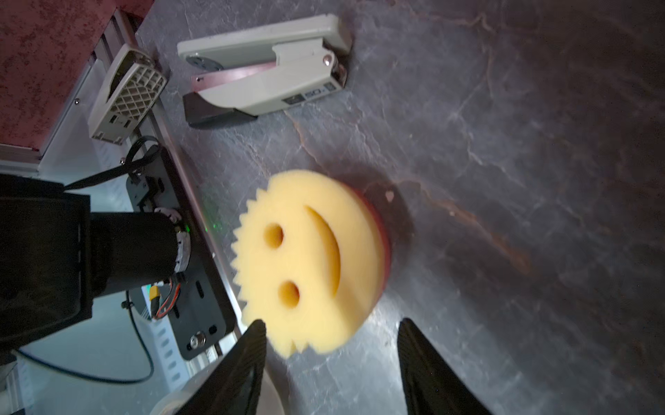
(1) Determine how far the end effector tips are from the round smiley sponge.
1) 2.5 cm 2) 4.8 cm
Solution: 2
